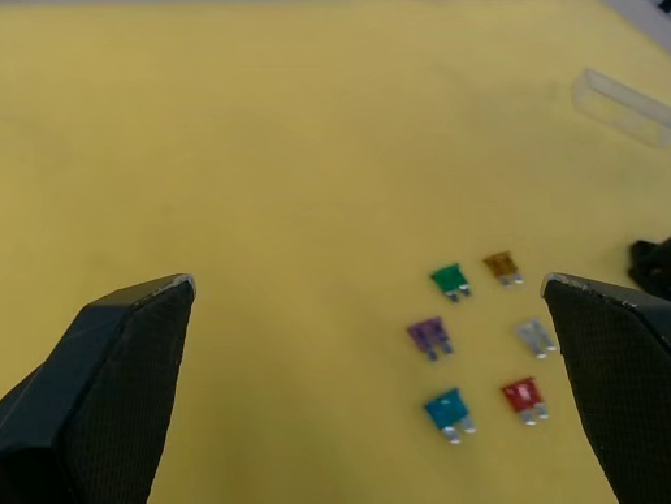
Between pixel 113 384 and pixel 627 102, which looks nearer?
pixel 113 384

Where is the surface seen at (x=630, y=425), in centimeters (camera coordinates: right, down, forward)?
(4.3, 2.5, 7.6)

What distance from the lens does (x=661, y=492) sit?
6.9 centimetres

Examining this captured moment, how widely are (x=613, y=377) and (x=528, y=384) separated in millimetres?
166

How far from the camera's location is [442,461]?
0.20m

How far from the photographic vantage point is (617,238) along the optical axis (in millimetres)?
332

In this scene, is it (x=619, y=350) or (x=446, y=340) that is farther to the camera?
(x=446, y=340)

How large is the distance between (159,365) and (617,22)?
2.187 feet

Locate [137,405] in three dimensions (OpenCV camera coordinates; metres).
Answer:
(-0.028, 0.022, 0.072)

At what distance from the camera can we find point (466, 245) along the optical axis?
28.4 cm

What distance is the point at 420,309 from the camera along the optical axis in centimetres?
24.7

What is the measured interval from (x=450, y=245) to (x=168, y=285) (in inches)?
8.31

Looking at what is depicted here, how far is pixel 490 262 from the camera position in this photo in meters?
0.28

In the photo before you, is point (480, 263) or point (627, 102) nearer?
point (480, 263)

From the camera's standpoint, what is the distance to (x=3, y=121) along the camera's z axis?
239mm

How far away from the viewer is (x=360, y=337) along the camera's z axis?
22.5 centimetres

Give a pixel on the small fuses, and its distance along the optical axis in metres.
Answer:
[431, 335], 0.238 metres
